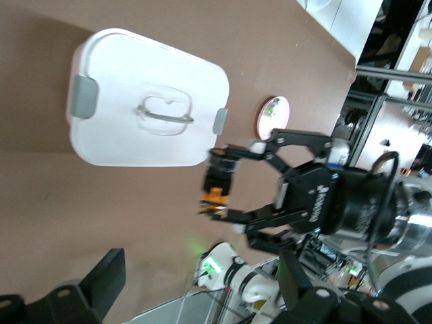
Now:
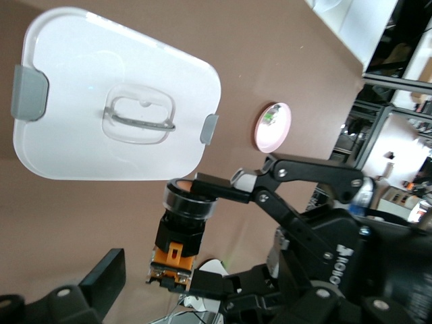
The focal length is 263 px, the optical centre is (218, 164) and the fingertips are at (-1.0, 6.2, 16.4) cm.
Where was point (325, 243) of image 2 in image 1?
[309, 184]
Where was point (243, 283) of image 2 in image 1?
[258, 215]
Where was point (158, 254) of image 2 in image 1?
[205, 195]
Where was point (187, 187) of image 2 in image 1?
[222, 154]
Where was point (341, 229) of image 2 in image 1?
[319, 176]
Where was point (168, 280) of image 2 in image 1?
[211, 212]
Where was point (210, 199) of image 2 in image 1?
[235, 159]
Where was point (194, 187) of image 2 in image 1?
[227, 154]
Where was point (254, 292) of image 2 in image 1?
[266, 218]
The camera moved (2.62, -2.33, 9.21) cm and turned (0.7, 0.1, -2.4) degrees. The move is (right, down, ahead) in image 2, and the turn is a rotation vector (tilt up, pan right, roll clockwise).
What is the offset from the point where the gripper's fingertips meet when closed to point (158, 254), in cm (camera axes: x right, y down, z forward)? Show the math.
In image 1: (205, 195)
Lens distortion: small
Without the rotation = (205, 195) rotated by (-0.7, -0.1, 2.4) degrees = (203, 198)
Parallax in y = 198 - 254 = -56 px
Pixels from centre = 198 - 164 = 34 px
Depth = (focal length · move down - pixels from centre · move ahead) / parallax = (263 · (-2.33) - 34 · 9.21) / (-56) = (-612.79 - 313.14) / (-56) = -925.93 / (-56) = 16.5 cm
Right of the camera = (x - centre x) · depth / focal length = (158 - 218) · 16.5 / 263 = -3.8 cm
Down from the camera = (y - centre y) · depth / focal length = (254 - 164) · 16.5 / 263 = 5.6 cm
Offset = (right, down, depth) - fingertips = (-3.8, 5.6, 16.5) - (-1.0, 6.2, 16.4) = (-2.8, -0.6, 0.1) cm
Would closing now pinch that exact spot? maybe
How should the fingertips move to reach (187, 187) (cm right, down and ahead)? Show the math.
In image 1: (222, 154)
Lens distortion: small
Without the rotation = (222, 154) rotated by (-0.7, -0.1, 2.4) degrees = (222, 157)
Parallax in x = 222 - 187 = 35 px
Pixels from centre = 222 - 218 = 4 px
Depth = (focal length · move right - pixels from centre · move ahead) / parallax = (263 · 2.62 - 4 · 9.21) / 35 = (689.06 - 36.84) / 35 = 652.22 / 35 = 18.6 cm
Right of the camera = (x - centre x) · depth / focal length = (187 - 218) · 18.6 / 263 = -2.2 cm
Down from the camera = (y - centre y) · depth / focal length = (187 - 164) · 18.6 / 263 = 1.6 cm
Offset = (right, down, depth) - fingertips = (-2.2, 1.6, 18.6) - (-1.0, 6.2, 16.4) = (-1.2, -4.6, 2.2) cm
Would closing now pinch that exact spot? no
